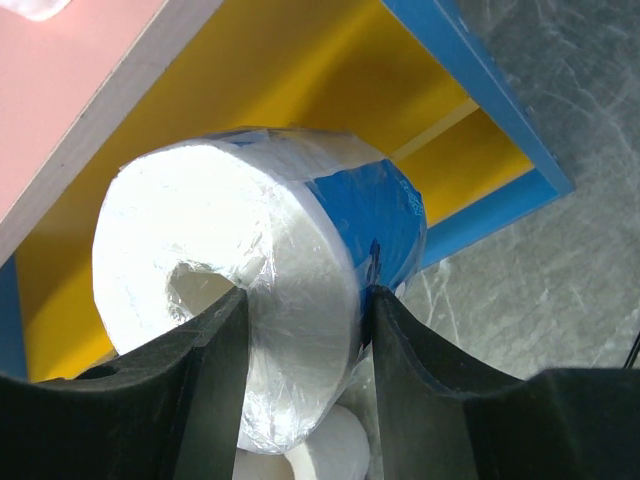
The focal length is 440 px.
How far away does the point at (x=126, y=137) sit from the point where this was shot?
14.3 inches.

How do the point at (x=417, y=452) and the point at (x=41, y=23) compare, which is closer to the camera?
The point at (x=417, y=452).

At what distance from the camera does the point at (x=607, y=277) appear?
15.0 inches.

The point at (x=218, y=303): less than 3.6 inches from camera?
No.

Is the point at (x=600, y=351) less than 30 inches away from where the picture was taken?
Yes.

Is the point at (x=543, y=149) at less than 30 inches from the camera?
Yes.

